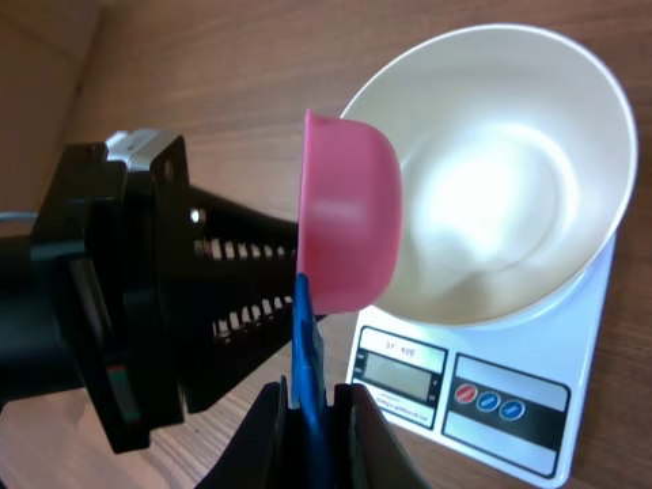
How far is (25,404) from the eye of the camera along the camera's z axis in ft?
2.115

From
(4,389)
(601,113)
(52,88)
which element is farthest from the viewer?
(52,88)

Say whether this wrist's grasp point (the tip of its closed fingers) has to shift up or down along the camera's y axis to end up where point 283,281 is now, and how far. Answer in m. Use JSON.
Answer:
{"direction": "up", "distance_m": 0.021}

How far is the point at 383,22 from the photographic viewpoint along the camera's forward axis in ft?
1.372

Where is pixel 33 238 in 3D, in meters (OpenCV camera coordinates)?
(-0.076, -0.002, 0.112)

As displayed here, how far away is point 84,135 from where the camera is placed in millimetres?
727

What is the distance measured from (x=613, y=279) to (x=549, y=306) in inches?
1.98

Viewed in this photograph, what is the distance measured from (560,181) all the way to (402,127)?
4.09 inches

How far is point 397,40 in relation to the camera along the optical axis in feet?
1.325

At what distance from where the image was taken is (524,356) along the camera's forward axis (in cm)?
26.7

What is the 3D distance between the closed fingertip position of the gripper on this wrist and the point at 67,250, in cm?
7.5

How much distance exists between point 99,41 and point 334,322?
723 mm

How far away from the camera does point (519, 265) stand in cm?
26.3

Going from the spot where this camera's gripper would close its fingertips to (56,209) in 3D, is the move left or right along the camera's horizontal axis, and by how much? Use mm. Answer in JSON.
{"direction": "left", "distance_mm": 74}

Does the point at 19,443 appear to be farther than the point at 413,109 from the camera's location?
Yes

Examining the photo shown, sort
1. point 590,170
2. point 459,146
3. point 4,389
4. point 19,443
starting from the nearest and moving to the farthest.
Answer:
1. point 4,389
2. point 590,170
3. point 459,146
4. point 19,443

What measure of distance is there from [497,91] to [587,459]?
22.7cm

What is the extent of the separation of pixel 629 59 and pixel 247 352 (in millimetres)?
311

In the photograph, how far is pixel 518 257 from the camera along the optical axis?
0.869 feet

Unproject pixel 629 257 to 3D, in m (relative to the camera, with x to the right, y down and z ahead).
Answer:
(0.184, 0.008, 0.268)

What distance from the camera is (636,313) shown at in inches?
10.26

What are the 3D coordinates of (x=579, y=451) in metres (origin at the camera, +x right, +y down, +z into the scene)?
(0.150, 0.123, 0.261)

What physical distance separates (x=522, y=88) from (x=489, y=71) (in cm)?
2.2

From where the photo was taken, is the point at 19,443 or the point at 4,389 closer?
the point at 4,389

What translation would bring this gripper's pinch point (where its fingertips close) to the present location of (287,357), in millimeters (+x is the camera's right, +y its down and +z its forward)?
(-33, 66, 297)

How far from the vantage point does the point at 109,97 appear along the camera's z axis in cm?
70.6

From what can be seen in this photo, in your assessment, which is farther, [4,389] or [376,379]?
[376,379]
